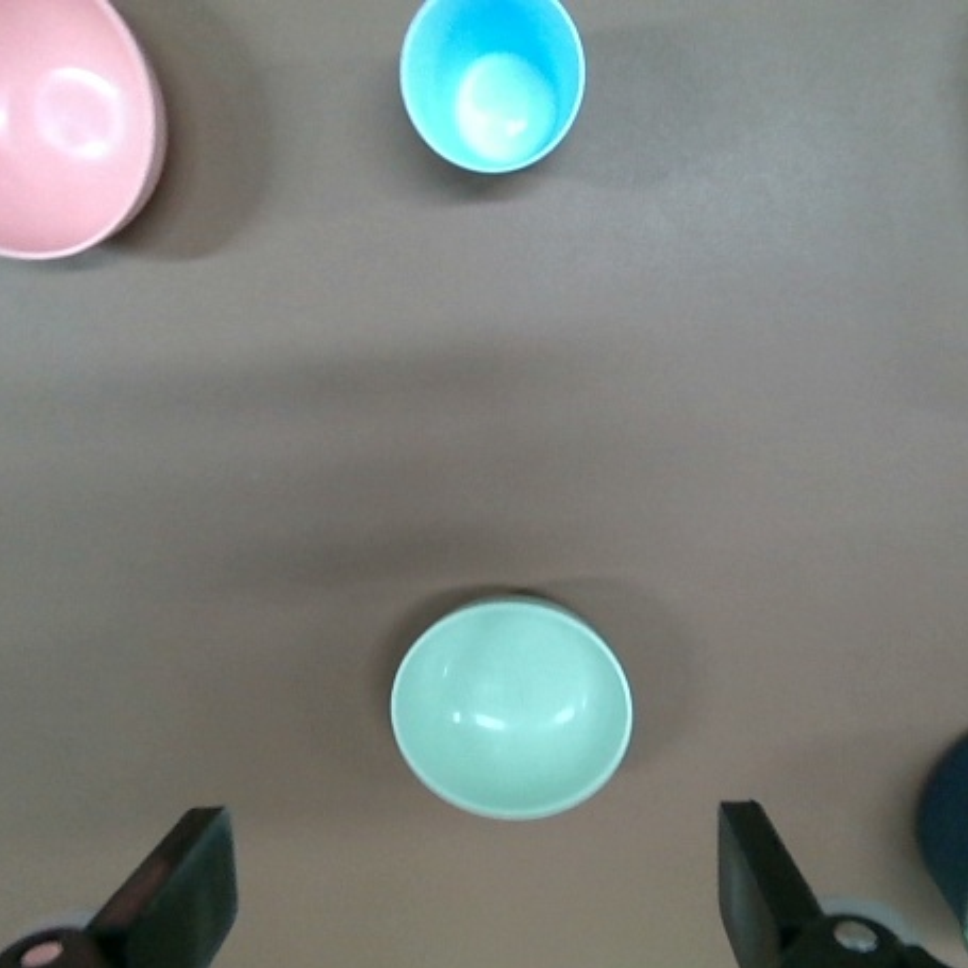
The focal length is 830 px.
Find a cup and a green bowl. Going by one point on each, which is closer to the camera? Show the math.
Cup: at (492, 69), depth ~ 40.6 cm
Green bowl: at (511, 701), depth ~ 50.3 cm
Comparison: 40.6 < 50.3
Answer: cup
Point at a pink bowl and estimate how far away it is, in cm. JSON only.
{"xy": [13, 111], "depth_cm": 41.2}
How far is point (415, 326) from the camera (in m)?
0.444
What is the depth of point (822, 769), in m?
0.516
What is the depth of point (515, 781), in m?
0.497
